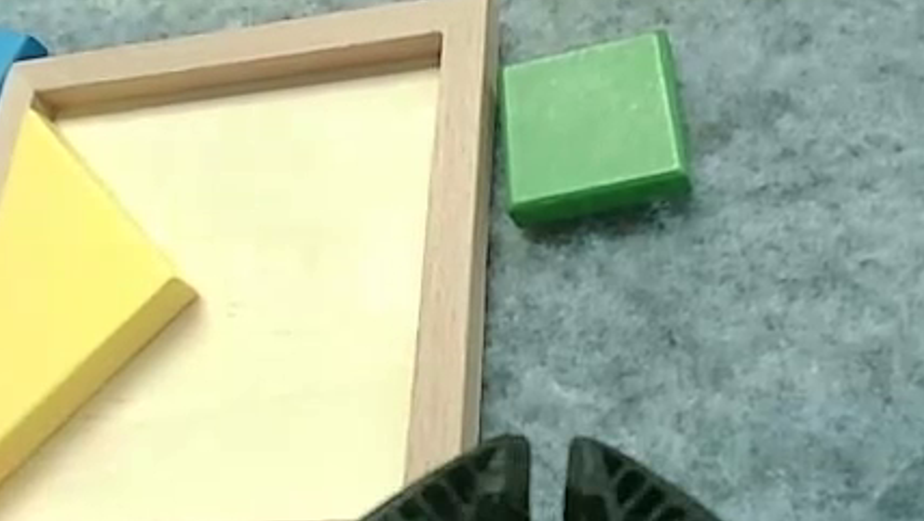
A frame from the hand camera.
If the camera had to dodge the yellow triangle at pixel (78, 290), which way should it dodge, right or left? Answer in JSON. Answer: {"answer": "right"}
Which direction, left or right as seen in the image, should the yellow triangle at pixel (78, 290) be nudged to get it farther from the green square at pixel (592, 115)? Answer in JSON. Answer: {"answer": "left"}
